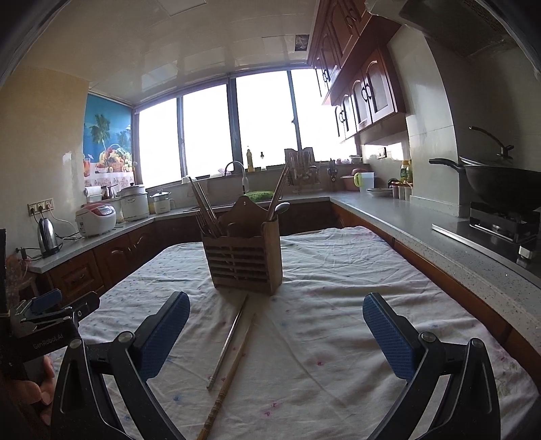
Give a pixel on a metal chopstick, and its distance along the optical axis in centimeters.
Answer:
(227,342), 26.0 centimeters

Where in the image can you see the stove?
[500, 224]

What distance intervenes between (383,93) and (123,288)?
138.3 cm

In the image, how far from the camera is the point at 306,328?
0.913ft

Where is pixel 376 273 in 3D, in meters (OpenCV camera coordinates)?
(0.217, 0.089, 0.401)

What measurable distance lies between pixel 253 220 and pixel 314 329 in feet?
0.793

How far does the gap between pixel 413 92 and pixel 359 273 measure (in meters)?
0.866

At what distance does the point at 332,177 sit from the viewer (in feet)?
5.692

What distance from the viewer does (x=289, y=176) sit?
1751 millimetres

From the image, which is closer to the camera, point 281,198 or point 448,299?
point 448,299

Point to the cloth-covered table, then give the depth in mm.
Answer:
(338, 288), 364 mm

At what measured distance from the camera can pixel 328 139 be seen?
1992 millimetres

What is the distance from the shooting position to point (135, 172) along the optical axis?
2100 mm

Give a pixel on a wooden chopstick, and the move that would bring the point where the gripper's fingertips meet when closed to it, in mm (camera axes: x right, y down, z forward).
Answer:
[233, 366], offset (-51, 128, 87)

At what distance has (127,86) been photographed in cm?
142.8

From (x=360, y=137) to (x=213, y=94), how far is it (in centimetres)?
171.1

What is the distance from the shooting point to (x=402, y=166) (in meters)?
1.137

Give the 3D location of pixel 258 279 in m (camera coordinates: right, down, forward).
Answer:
(-0.030, 0.088, 0.387)

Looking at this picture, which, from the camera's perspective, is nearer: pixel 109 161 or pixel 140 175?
pixel 109 161

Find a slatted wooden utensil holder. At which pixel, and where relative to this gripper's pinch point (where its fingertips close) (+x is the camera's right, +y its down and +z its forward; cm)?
[244,261], offset (-5.7, 1.7, 25.6)

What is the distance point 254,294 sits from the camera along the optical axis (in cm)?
39.1

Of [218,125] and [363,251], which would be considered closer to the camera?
[363,251]
